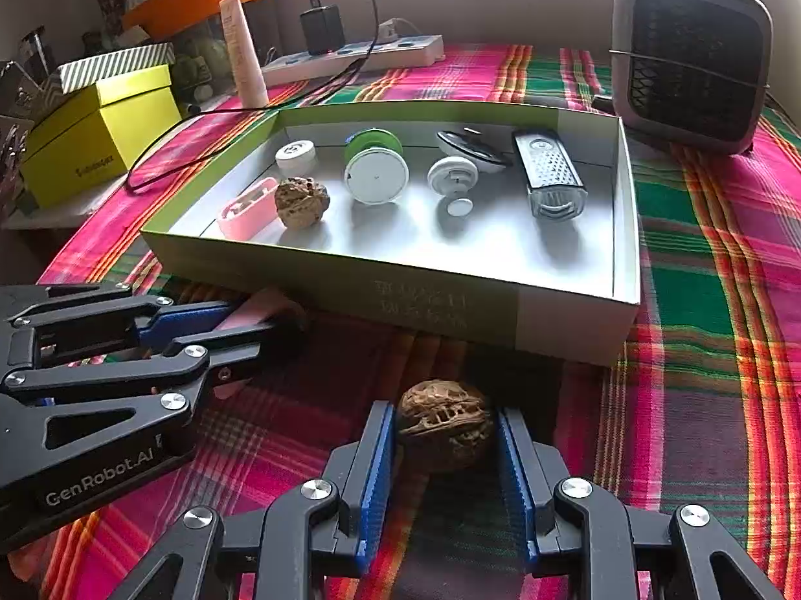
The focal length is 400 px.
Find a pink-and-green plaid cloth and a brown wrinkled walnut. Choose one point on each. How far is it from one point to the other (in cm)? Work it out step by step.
Pink-and-green plaid cloth: at (779, 388), depth ~ 11.6 cm
Brown wrinkled walnut: at (445, 423), depth ~ 10.5 cm
Gap in the image plane ~ 13.7 cm
Depth gap = 11.6 - 10.5 = 1.1 cm
Distance = sqrt(gap in the image plane**2 + depth gap**2) = sqrt(13.7**2 + 1.1**2) = 13.7 cm
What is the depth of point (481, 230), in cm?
18.7
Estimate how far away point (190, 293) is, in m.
0.185
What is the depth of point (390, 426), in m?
0.107
